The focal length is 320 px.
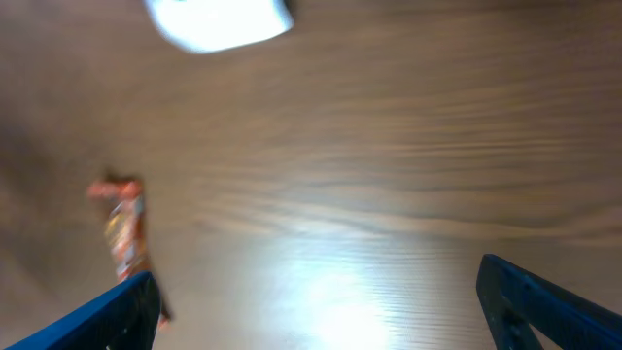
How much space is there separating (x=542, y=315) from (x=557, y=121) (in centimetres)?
24.9

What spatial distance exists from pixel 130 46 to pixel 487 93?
340mm

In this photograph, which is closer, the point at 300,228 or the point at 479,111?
the point at 479,111

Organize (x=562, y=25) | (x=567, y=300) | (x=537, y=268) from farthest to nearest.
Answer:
(x=537, y=268), (x=562, y=25), (x=567, y=300)

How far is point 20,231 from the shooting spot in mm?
398

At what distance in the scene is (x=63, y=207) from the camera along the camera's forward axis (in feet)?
1.23

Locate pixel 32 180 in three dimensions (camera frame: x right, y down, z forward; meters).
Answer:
(-0.334, 0.008, 0.378)

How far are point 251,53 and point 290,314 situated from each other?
26.9 cm

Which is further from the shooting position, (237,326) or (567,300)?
(237,326)

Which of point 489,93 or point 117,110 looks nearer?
point 489,93

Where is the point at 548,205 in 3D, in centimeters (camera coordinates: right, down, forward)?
(20.4, 2.7, 26.5)

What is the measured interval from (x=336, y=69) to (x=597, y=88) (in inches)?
8.05

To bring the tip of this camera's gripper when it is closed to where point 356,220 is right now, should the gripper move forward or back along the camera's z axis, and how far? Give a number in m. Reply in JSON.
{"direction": "forward", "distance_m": 0.208}

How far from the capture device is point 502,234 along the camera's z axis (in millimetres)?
277

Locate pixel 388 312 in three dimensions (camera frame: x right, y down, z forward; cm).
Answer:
(8.0, 13.9, 31.4)

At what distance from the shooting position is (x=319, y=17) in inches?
10.86

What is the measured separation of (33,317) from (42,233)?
129 millimetres

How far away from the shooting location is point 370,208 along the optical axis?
11.73 inches

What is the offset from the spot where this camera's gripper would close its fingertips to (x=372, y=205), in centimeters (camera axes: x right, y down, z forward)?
(6.1, -0.5, 20.2)

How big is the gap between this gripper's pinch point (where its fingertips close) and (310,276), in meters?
0.24

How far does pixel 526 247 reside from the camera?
10.83 inches

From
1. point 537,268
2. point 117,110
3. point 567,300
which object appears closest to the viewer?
point 567,300

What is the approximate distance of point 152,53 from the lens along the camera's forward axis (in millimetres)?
315

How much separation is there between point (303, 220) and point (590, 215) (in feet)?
0.81

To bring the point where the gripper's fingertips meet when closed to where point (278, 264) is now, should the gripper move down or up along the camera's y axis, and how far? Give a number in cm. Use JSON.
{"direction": "down", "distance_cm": 6.1}

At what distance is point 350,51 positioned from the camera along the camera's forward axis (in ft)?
0.91

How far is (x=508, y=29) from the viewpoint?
0.25 meters
